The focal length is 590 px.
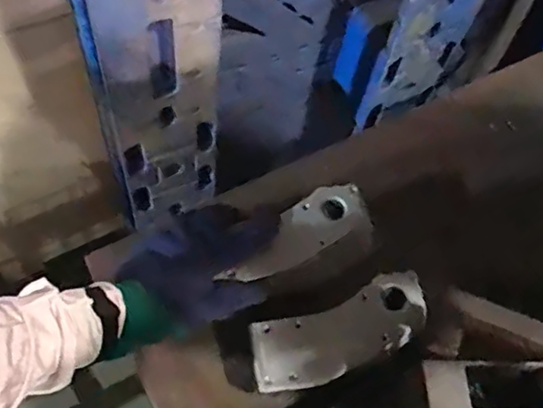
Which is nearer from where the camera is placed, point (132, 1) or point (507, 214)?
point (132, 1)

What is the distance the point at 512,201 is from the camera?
751 millimetres

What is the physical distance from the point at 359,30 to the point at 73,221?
667mm

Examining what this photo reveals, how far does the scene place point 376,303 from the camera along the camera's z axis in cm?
56.5

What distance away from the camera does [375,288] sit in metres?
0.57

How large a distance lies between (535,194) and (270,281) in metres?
0.39

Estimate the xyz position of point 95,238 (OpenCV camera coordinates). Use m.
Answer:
(-0.365, 0.072, 1.217)

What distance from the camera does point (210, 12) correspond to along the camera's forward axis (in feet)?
2.08

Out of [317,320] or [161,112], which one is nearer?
[317,320]

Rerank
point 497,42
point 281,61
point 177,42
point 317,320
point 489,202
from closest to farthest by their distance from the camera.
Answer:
point 317,320 < point 177,42 < point 489,202 < point 497,42 < point 281,61

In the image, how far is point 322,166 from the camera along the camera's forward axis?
2.325 feet

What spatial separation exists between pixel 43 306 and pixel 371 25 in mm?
700

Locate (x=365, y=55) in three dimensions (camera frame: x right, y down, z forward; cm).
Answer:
(15.6, -24.5, 97.6)

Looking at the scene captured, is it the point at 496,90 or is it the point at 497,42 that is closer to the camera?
the point at 496,90

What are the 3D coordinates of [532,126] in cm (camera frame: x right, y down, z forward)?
(34.4, -10.3, 79.2)

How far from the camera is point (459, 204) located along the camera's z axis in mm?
731

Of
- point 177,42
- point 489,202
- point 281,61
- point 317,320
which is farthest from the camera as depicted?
point 281,61

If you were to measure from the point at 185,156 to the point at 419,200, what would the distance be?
34.8 centimetres

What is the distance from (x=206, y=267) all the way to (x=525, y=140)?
0.48 m

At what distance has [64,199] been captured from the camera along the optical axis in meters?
1.14

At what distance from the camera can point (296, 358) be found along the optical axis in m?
0.55

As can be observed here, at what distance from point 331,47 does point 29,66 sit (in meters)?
0.48

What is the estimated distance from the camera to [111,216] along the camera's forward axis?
1198 millimetres
